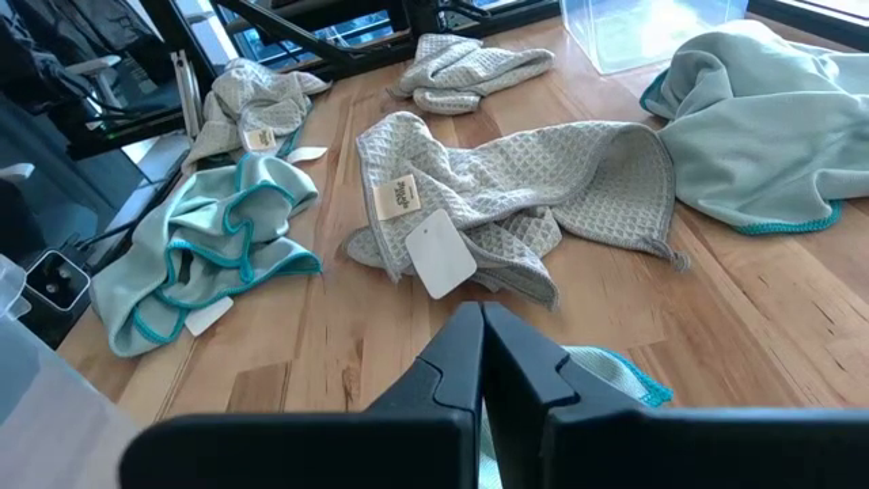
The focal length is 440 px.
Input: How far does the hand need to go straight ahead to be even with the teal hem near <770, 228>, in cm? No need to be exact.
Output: 15 centimeters more.
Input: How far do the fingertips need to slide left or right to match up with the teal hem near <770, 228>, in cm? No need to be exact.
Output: Close to 18 centimeters right.
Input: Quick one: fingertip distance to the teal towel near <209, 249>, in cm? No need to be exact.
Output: About 32 centimeters from the teal towel near <209, 249>.
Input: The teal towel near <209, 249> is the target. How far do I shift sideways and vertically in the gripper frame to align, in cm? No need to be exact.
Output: Move the gripper 20 centimeters left and 7 centimeters down.
